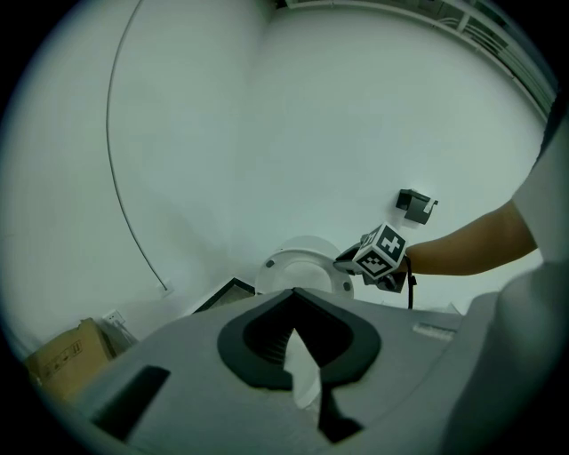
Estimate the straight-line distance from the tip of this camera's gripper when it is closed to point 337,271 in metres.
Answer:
0.319

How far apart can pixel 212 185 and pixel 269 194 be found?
0.347 metres

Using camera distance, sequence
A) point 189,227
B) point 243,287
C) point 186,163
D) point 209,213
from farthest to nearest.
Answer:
1. point 243,287
2. point 209,213
3. point 189,227
4. point 186,163

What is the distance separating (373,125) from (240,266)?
1.308m

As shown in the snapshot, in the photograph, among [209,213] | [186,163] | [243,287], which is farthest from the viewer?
[243,287]

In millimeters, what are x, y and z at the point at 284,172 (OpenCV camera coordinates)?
(-11, -305, 731)

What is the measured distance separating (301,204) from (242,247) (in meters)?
0.580

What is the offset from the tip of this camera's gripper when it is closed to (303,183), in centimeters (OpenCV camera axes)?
(8.9, -28.9, 60.2)

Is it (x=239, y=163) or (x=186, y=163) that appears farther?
(x=239, y=163)

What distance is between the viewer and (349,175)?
2.023 feet

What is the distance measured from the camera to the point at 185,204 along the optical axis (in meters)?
0.588

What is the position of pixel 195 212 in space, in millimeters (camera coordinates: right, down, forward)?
(-502, -75, 658)

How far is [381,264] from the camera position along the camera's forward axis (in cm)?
20.7

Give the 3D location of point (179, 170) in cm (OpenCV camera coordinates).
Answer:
(-49.6, -26.2, 49.9)

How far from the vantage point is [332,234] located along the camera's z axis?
0.736 meters

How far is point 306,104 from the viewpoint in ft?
1.865

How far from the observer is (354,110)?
0.502 meters

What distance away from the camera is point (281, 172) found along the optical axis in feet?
2.417

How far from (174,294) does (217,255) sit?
1.283 feet

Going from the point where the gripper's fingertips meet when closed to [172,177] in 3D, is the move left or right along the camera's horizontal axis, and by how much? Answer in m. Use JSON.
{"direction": "left", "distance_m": 0.522}

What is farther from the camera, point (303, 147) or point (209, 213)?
point (209, 213)

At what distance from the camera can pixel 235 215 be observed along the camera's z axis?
3.100 ft

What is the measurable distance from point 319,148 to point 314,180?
0.171 meters

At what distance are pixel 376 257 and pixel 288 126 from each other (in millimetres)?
760

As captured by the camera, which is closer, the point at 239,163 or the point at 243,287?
the point at 239,163

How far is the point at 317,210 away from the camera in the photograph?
0.727 meters

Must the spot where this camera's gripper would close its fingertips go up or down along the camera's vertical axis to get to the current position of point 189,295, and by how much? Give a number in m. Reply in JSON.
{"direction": "down", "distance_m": 0.406}
